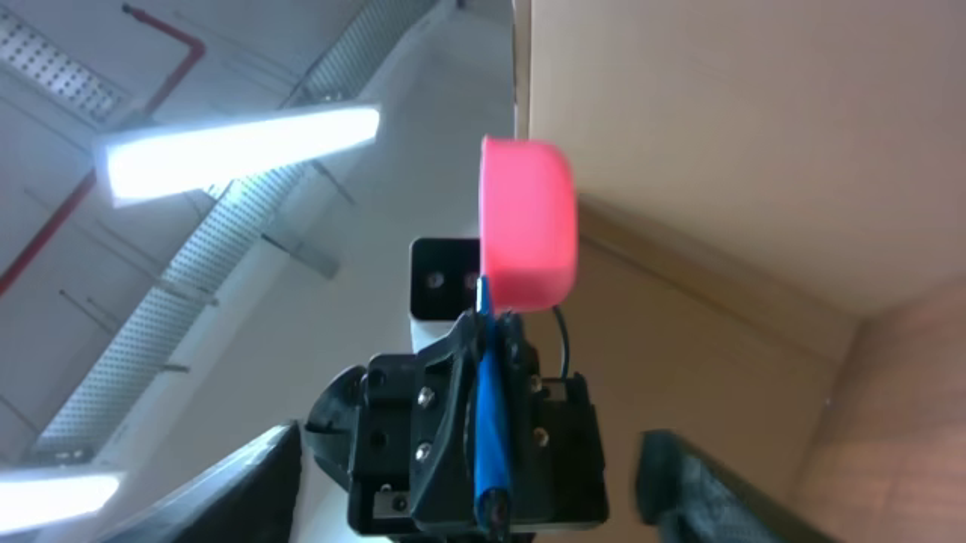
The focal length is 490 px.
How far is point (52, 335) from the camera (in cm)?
192.5
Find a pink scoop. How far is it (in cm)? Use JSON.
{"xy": [529, 202], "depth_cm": 17.8}
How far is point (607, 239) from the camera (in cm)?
107.5
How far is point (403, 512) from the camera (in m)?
0.182
